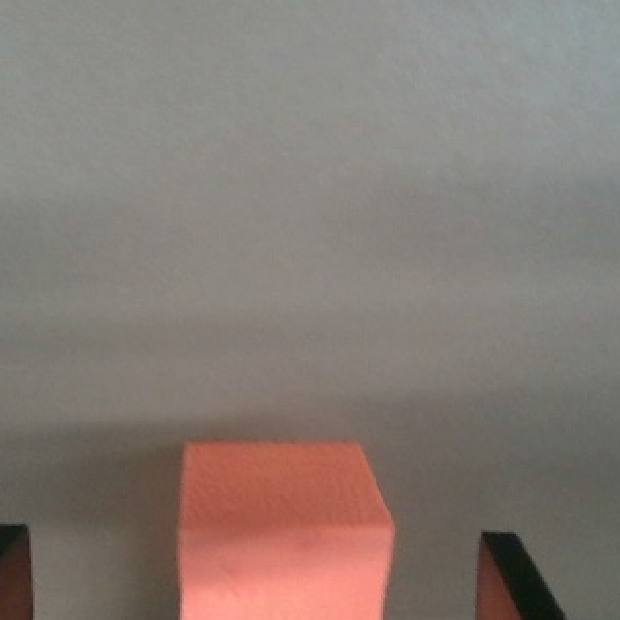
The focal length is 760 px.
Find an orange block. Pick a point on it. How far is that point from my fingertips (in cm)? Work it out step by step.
Where the fingertips would meet: pixel (255, 574), depth ≈ 16.4 cm
Orange block: pixel (280, 583), depth ≈ 20.4 cm
Forward = object depth - fingertip depth = 20.4 - 16.4 = 4.0 cm
Right of the fingertips ≈ 0.4 cm
Down from the fingertips ≈ 1.8 cm
Straight-line distance = √(forward² + right² + down²) = √(4.0² + 0.4² + 1.8²) = 4.4 cm
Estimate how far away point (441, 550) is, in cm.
27.1
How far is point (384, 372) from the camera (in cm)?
25.6
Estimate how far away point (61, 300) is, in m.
0.241
